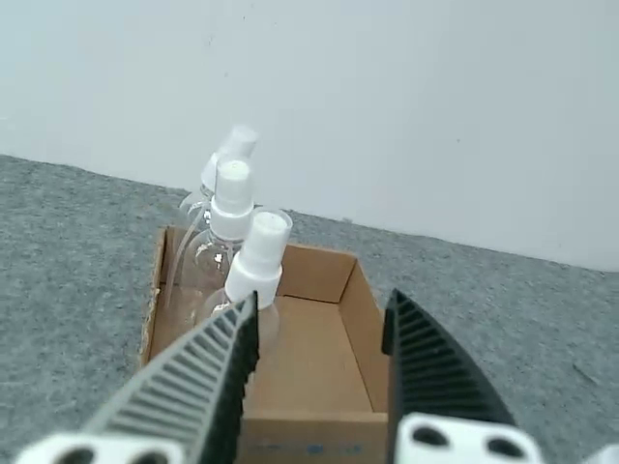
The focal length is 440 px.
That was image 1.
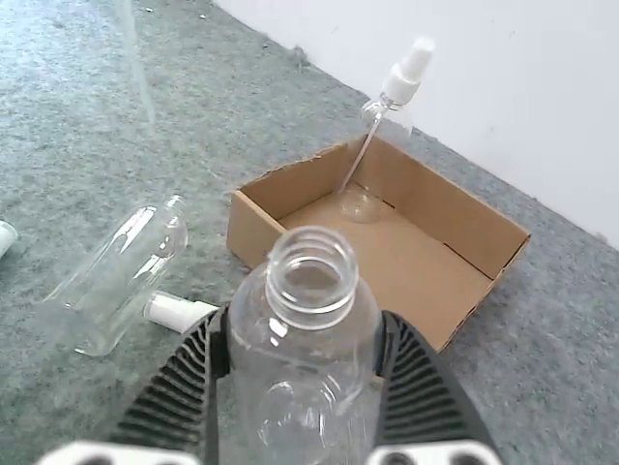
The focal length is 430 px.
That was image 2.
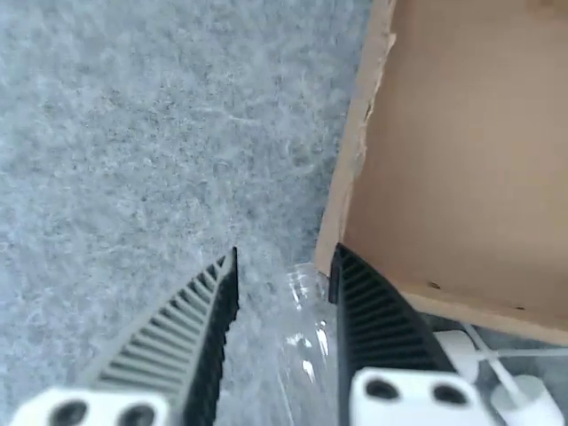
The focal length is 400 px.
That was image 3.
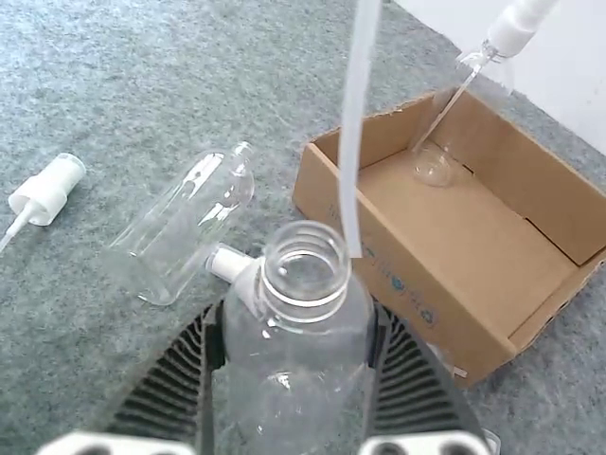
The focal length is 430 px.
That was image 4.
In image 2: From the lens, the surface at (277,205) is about 335 mm away.
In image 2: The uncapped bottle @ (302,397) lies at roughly 125 mm from the camera.
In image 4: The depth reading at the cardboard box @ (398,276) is 231 mm.
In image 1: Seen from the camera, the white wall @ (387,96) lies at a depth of 463 mm.
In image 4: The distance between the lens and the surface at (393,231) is 220 mm.
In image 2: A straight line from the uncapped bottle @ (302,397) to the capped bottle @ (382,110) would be 239 mm long.
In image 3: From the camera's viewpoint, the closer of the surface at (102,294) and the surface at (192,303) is the surface at (192,303).
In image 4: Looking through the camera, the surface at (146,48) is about 358 mm away.
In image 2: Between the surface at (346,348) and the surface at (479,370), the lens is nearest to the surface at (346,348).
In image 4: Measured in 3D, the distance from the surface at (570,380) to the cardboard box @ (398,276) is 129 mm.
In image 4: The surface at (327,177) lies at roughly 243 mm from the camera.
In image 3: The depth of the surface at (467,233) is 172 mm.
